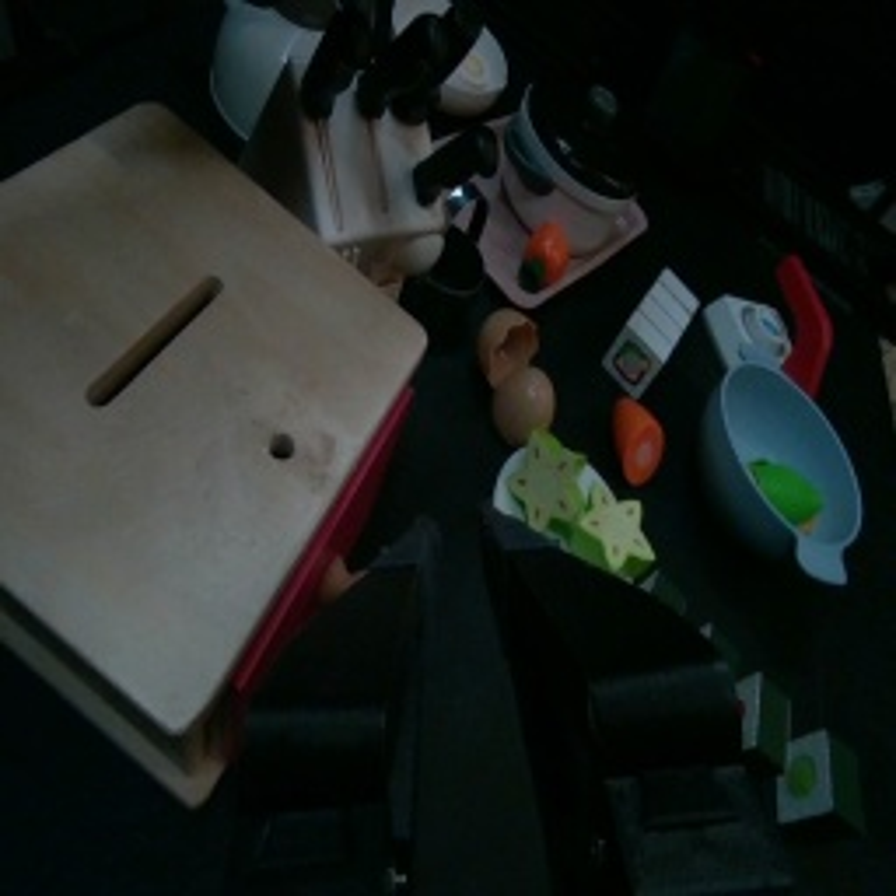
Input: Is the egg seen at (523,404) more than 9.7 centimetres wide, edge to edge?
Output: nope
